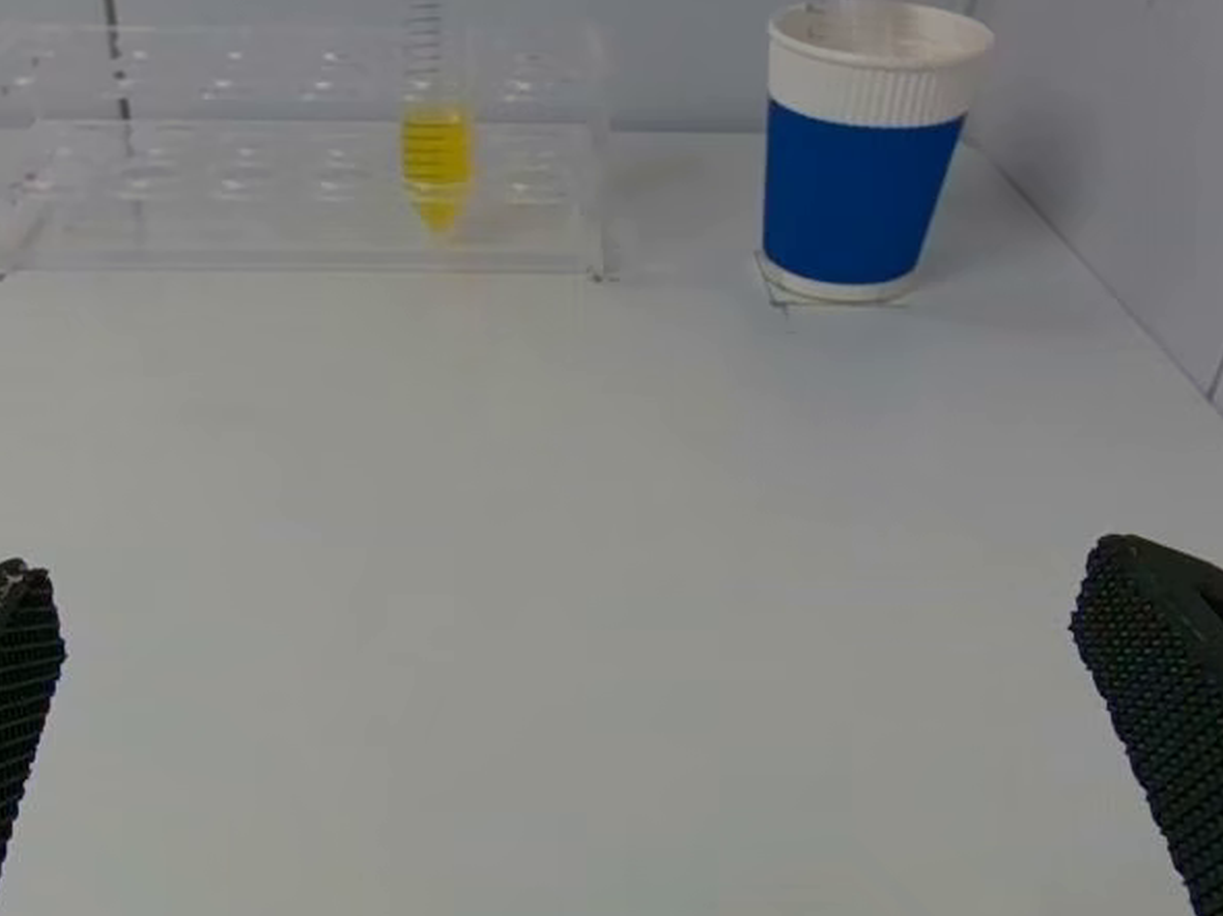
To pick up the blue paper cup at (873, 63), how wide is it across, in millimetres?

62mm

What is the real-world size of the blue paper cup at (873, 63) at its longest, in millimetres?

110mm

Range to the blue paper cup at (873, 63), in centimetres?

44.1cm

